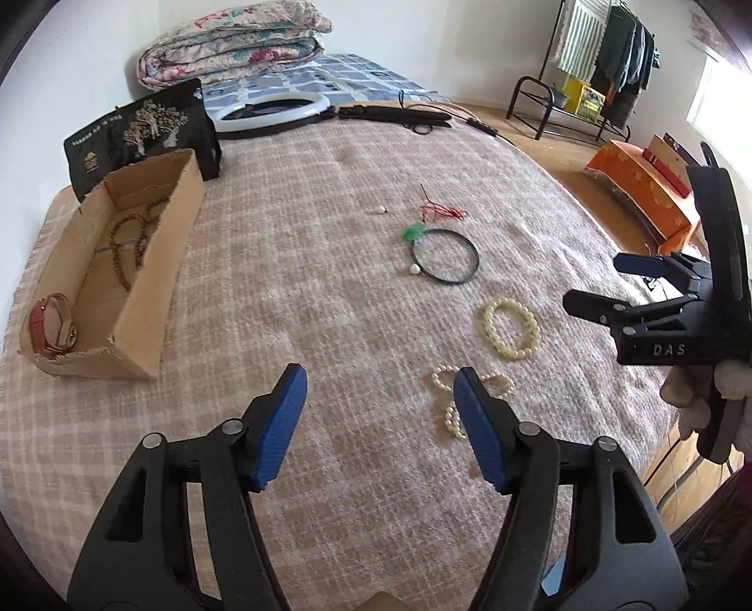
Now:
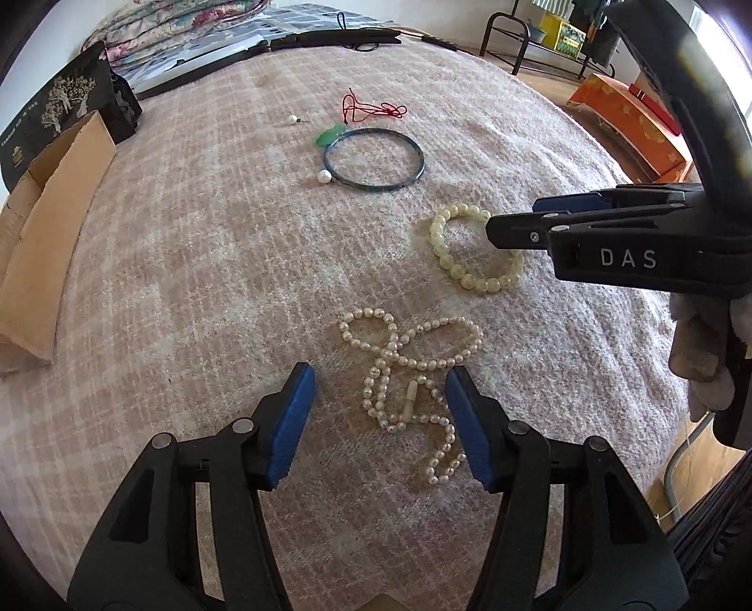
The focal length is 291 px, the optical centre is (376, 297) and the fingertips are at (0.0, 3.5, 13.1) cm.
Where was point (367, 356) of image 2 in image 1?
[447, 395]
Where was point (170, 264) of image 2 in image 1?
[298, 319]
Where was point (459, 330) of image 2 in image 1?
[500, 381]
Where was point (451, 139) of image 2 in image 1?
[496, 241]
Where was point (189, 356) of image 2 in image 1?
[325, 389]
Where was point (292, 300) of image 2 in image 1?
[400, 357]
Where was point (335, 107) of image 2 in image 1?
[412, 202]
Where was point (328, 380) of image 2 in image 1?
[425, 408]
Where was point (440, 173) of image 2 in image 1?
[490, 272]
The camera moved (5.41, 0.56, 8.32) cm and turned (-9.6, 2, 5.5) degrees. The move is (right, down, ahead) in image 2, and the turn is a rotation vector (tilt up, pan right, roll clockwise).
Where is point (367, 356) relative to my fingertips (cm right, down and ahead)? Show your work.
In image 1: (447, 395)
Lens distortion: too large to triangulate
Depth ≈ 12.7 cm
Right of the camera = (x − centre x) × depth / focal length = (367 − 376) × 12.7 / 291 = -0.4 cm
Down from the camera = (y − centre y) × depth / focal length = (356 − 297) × 12.7 / 291 = 2.6 cm
From the fingertips = (right, down, depth) − fingertips = (-0.4, 2.6, 12.7) − (0.0, 3.5, 13.1) = (-0.4, -0.9, -0.4) cm
Is that point where the fingertips would close? yes
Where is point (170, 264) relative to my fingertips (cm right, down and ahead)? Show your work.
In image 1: (298, 319)
Lens distortion: too large to triangulate
Depth ≈ 14.0 cm
Right of the camera ≈ -12.3 cm
Down from the camera ≈ -2.0 cm
From the fingertips = (right, down, depth) − fingertips = (-12.3, -2.0, 14.0) − (0.0, 3.5, 13.1) = (-12.3, -5.5, 0.9) cm
Is that point where the fingertips would close? no
